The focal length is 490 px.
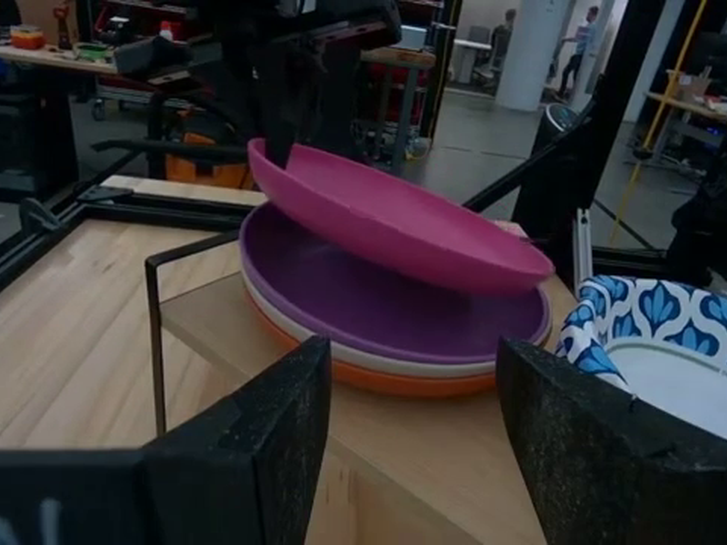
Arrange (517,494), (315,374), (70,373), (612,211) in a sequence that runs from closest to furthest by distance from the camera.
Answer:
(315,374) < (517,494) < (70,373) < (612,211)

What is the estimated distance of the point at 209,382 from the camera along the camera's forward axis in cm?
47.2

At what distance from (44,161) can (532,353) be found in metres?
3.714

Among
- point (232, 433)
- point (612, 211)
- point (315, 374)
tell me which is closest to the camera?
point (232, 433)

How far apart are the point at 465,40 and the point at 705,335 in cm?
567.0

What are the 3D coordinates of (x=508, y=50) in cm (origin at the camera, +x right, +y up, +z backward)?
(150.4, 230.1, -504.2)

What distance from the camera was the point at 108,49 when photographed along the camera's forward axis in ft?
10.881

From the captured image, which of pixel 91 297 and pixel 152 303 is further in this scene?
pixel 91 297

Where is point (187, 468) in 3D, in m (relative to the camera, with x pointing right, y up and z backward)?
(-0.015, -0.017, -0.042)

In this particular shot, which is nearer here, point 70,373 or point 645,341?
point 645,341

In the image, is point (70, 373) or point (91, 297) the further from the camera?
point (91, 297)

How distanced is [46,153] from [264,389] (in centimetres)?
371.6

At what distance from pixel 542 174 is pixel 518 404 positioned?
2.576ft

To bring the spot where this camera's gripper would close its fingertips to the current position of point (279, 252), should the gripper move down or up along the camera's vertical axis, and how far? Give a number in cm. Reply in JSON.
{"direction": "up", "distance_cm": 3.4}

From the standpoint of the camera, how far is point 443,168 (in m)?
4.027

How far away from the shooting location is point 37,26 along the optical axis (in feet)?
10.539

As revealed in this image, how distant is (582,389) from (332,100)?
1.999ft

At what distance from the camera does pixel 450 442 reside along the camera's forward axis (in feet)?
0.809

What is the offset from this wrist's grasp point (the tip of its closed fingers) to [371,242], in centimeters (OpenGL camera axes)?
(-0.9, 3.4, -12.4)

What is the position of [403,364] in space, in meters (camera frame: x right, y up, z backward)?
(0.020, -0.044, -0.235)

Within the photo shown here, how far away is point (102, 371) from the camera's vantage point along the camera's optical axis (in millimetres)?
464

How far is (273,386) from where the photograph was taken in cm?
7.9

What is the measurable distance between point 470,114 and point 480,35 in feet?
2.733

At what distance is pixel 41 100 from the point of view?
9.931ft

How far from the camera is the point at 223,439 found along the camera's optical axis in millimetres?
62

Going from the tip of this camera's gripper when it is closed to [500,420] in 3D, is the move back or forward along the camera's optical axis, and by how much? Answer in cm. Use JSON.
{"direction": "forward", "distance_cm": 15.6}

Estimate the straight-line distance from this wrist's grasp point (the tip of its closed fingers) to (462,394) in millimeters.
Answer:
159
